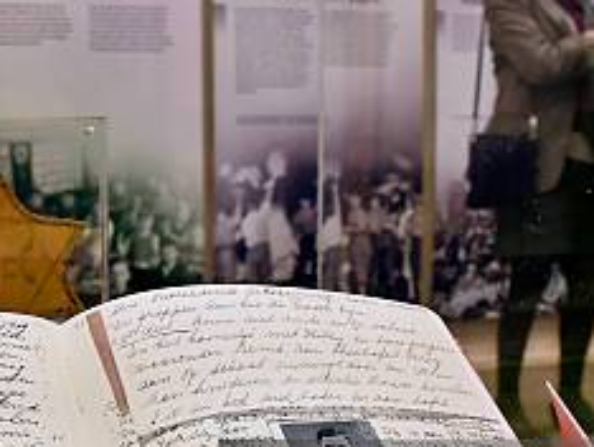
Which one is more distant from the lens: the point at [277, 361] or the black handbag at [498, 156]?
The black handbag at [498, 156]
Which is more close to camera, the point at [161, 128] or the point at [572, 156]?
The point at [161, 128]
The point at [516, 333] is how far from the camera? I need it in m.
4.70 m
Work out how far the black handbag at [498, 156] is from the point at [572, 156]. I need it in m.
0.22 m
